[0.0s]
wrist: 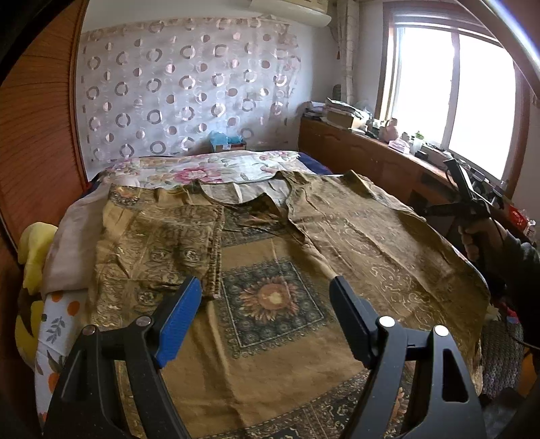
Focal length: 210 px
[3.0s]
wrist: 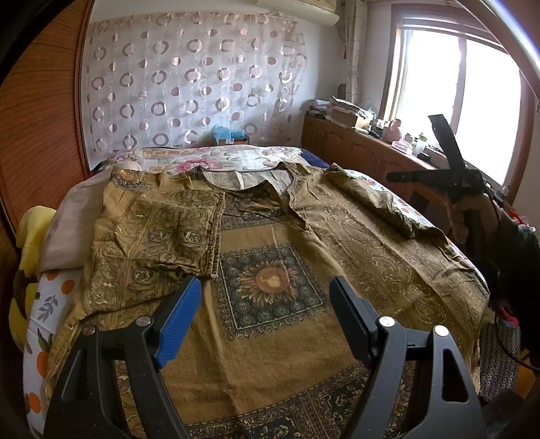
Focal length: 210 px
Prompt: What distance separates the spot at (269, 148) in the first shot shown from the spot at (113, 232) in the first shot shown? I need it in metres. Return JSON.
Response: {"answer_m": 2.157}

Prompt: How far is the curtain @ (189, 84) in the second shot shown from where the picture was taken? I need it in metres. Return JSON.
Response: {"answer_m": 1.483}

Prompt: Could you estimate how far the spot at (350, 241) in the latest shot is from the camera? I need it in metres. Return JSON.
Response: {"answer_m": 0.260}

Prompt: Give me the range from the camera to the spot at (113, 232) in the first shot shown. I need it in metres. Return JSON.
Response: {"answer_m": 0.206}

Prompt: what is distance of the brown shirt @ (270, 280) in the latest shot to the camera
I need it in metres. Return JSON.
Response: {"answer_m": 0.198}

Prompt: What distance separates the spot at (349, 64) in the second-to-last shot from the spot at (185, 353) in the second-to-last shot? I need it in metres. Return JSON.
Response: {"answer_m": 2.470}

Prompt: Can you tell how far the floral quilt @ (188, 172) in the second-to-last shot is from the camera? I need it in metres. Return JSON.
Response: {"answer_m": 1.083}

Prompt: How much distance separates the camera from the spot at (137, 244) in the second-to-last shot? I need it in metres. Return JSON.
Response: {"answer_m": 0.221}

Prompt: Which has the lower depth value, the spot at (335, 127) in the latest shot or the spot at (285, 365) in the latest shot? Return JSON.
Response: {"answer": "spot at (285, 365) in the latest shot"}

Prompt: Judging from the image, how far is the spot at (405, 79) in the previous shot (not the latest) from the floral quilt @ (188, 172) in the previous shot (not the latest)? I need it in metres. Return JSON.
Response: {"answer_m": 2.065}

